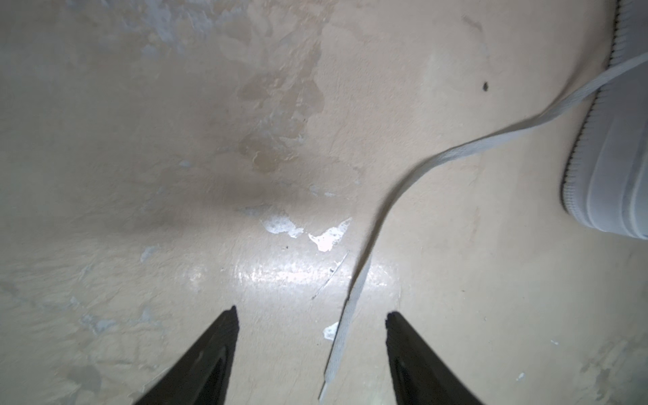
Need depth of point (x=489, y=298) from the camera. In cm, please. Just the number.
20
Tell me the distance from the camera to point (x=387, y=240). In cm, please. Just the number.
17
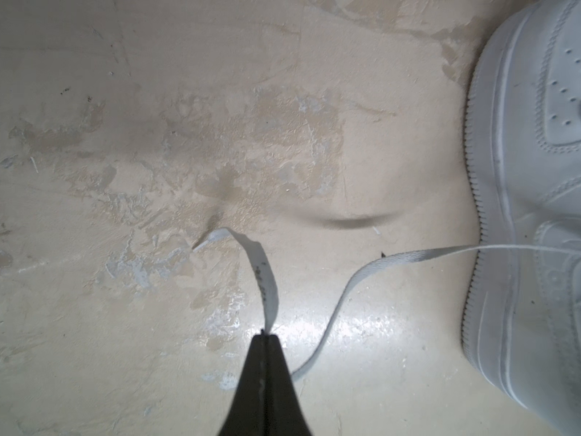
Need depth of point (x=229, y=188) from the camera. In cm, please. Just the number.
19
Tell me the distance from the camera to point (x=437, y=282). In cm, please. Just the number.
23
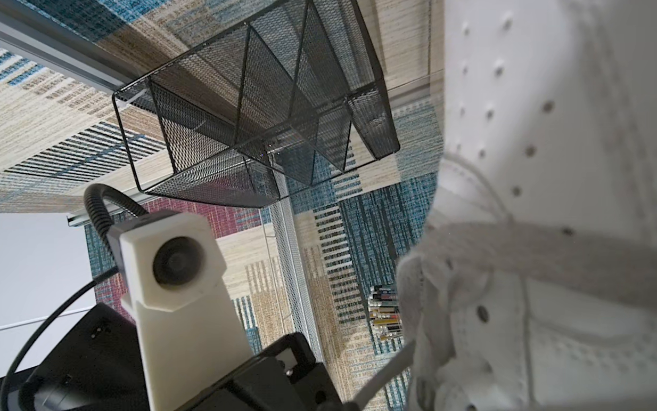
Need depth of point (x=354, y=301) from the camera. In cm, please. Just the number.
78
Tell me the distance from the camera to point (x=401, y=13). In cm, please. Just the number.
52
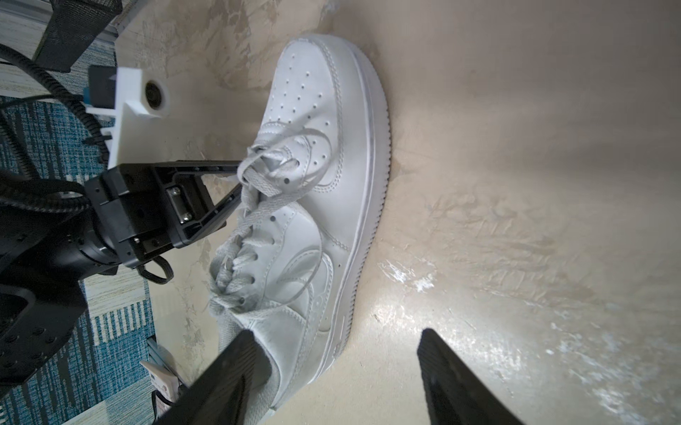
Need depth of point (x=225, y=338) from the camera. In cm, please. Just the number.
17
Tell me the distance from the camera to point (x=221, y=399). In cm, please. Just the number.
7
